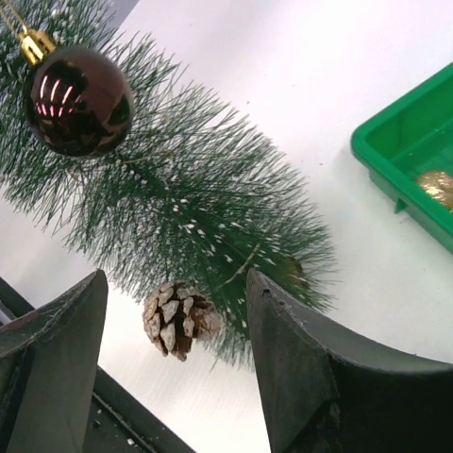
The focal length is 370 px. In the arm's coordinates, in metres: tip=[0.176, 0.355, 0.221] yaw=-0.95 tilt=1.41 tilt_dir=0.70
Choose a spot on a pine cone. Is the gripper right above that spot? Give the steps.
Pine cone: at (179, 316)
Going straight down, the gripper lands at: (214, 310)
Offset right in the picture ~ -0.016 m
Offset up in the picture ~ -0.003 m
Picture right, in the arm's axes = (cos(yaw), sin(yaw)) = (cos(-0.95), sin(-0.95)) = (0.582, -0.813)
Picture up, in the arm's axes = (-sin(yaw), cos(yaw)) = (0.813, 0.582)
Move = offset right * picture right + offset up * picture up = -0.016 * (0.582, -0.813) + (-0.003) * (0.813, 0.582) = (-0.012, 0.011) m
Target = tip + move = (0.176, 0.355) + (-0.012, 0.011) = (0.164, 0.366) m
Distance to move = sqrt((-0.012)**2 + 0.011**2) = 0.016 m
Lined up (within 0.02 m)? 0.016 < 0.02, so yes
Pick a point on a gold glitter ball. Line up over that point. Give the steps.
Gold glitter ball: at (442, 186)
Going straight down, the gripper lands at: (214, 310)
Offset right in the picture ~ 0.150 m
Offset up in the picture ~ 0.117 m
Picture right, in the arm's axes = (cos(yaw), sin(yaw)) = (cos(-0.95), sin(-0.95)) = (0.582, -0.813)
Picture up, in the arm's axes = (-sin(yaw), cos(yaw)) = (0.813, 0.582)
Move = offset right * picture right + offset up * picture up = 0.150 * (0.582, -0.813) + 0.117 * (0.813, 0.582) = (0.182, -0.054) m
Target = tip + move = (0.176, 0.355) + (0.182, -0.054) = (0.358, 0.301) m
Distance to move = sqrt(0.182**2 + (-0.054)**2) = 0.190 m
Already lined up (within 0.02 m)? 0.190 >= 0.02, so no
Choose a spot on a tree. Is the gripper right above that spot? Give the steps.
Tree: at (198, 202)
Going straight down, the gripper lands at: (214, 310)
Offset right in the picture ~ 0.001 m
Offset up in the picture ~ 0.051 m
Picture right, in the arm's axes = (cos(yaw), sin(yaw)) = (cos(-0.95), sin(-0.95)) = (0.582, -0.813)
Picture up, in the arm's axes = (-sin(yaw), cos(yaw)) = (0.813, 0.582)
Move = offset right * picture right + offset up * picture up = 0.001 * (0.582, -0.813) + 0.051 * (0.813, 0.582) = (0.042, 0.029) m
Target = tip + move = (0.176, 0.355) + (0.042, 0.029) = (0.218, 0.384) m
Distance to move = sqrt(0.042**2 + 0.029**2) = 0.051 m
Lined up (within 0.02 m)? 0.051 >= 0.02, so no
